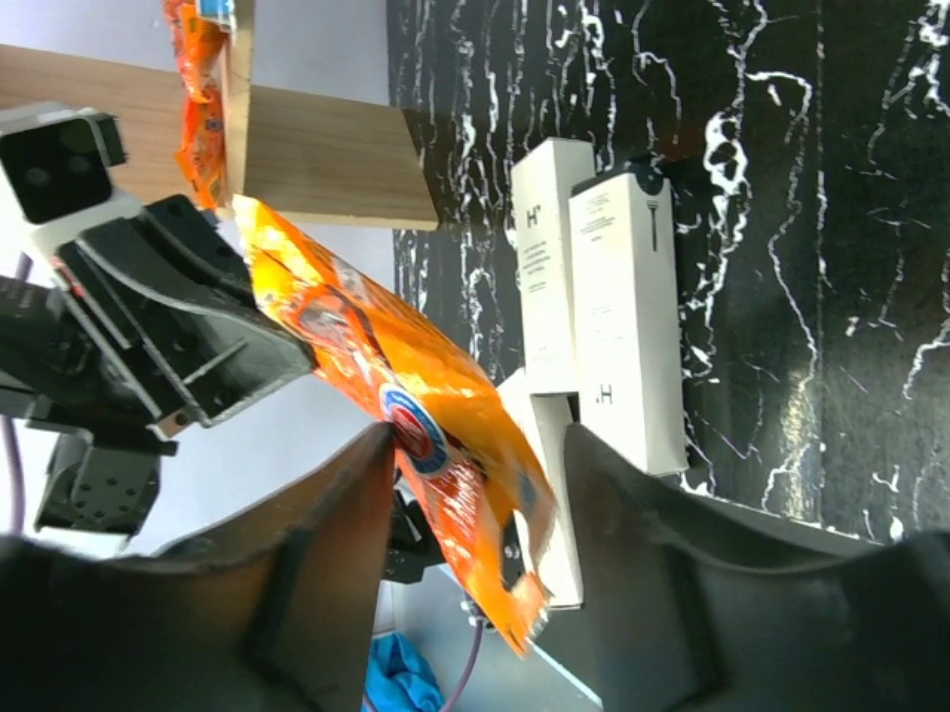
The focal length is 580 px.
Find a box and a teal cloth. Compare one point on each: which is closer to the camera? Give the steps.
Box: at (545, 177), depth ≈ 38.0 cm
Teal cloth: at (401, 678), depth ≈ 70.3 cm
Comparison: 38.0 < 70.3
Answer: box
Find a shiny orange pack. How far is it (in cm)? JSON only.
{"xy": [472, 470], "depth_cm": 14.0}
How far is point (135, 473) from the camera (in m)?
0.34
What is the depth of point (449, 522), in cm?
15.1
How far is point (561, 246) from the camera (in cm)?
36.9
